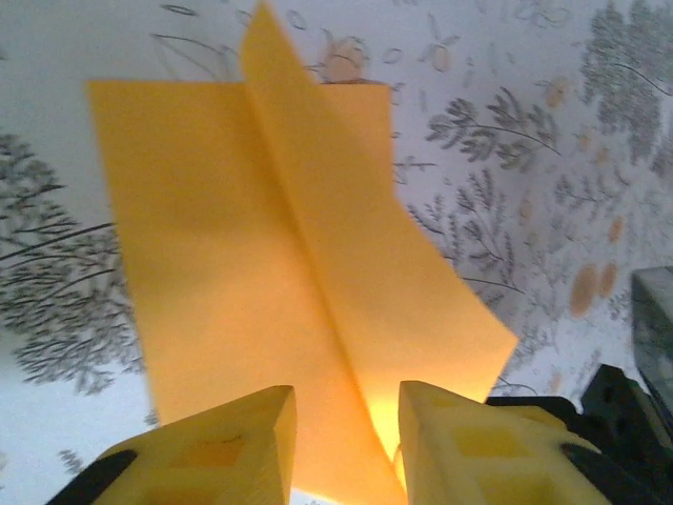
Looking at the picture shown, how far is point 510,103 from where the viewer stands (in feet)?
0.632

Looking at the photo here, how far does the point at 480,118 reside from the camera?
0.182 metres

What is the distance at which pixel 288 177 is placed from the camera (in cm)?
12.8

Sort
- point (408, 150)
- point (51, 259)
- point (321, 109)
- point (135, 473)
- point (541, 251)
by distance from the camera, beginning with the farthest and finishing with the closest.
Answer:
point (541, 251)
point (408, 150)
point (321, 109)
point (51, 259)
point (135, 473)

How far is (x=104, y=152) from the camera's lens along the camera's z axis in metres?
0.099

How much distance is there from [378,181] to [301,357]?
0.226 feet

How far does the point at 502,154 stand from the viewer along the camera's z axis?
19.6 cm

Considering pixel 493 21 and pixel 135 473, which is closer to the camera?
pixel 135 473

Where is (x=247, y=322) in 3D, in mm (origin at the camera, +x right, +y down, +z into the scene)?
(-30, 22, 131)

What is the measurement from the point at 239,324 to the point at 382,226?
6.0 cm

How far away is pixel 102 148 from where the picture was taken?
9.9 cm

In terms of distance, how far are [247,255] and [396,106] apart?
0.257 feet

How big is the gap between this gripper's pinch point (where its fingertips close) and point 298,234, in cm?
6.0

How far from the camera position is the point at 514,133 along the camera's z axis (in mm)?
200

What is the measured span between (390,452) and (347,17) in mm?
166

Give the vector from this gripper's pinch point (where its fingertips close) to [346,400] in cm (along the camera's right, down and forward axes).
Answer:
(0.1, 2.3, 6.5)

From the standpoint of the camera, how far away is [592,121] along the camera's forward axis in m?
0.245

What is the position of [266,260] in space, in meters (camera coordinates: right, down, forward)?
(-0.023, 0.002, 0.131)

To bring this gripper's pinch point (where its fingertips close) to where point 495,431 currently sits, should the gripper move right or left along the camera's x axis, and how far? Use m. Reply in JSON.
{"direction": "right", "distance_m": 0.025}

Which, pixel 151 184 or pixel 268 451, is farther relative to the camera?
pixel 151 184

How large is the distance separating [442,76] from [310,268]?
94 mm

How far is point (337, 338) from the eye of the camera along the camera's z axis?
15.2 cm

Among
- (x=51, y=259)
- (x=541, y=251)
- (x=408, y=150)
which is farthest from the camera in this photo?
(x=541, y=251)

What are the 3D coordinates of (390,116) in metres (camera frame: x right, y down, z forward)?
(0.019, -0.050, 0.151)

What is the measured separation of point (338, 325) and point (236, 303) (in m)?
0.040

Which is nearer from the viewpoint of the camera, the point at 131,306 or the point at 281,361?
the point at 131,306

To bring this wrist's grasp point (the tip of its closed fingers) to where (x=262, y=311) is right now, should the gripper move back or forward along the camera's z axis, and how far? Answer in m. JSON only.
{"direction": "forward", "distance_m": 0.039}
